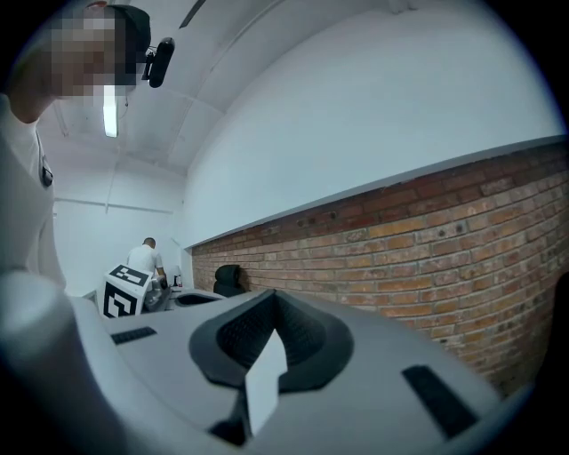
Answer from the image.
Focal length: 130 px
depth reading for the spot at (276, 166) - 66.3 centimetres
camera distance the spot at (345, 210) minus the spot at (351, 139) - 14.2 centimetres
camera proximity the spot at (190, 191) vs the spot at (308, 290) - The spot at (308, 290)
